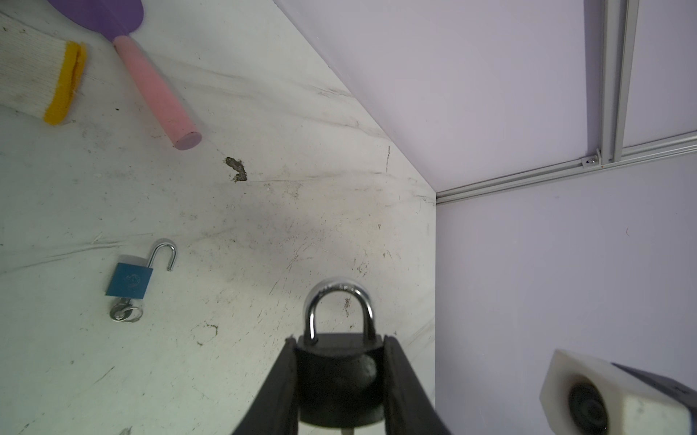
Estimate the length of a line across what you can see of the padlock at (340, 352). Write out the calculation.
Physical size ≈ 3.0 cm
Edge pixels: (295, 353), (382, 352)
Apparent size = √((382 - 295)² + (353 - 352)²) = 87 px
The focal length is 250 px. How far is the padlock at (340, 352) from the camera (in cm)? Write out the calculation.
Depth = focal length × physical size / apparent size = 250 × 3.0 / 87 = 8.6 cm
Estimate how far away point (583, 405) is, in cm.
9.5
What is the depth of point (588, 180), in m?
0.58
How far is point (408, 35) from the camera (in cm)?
41.7
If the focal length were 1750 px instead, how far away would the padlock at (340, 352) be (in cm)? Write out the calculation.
Depth = focal length × physical size / apparent size = 1750 × 3.0 / 87 = 60.3 cm
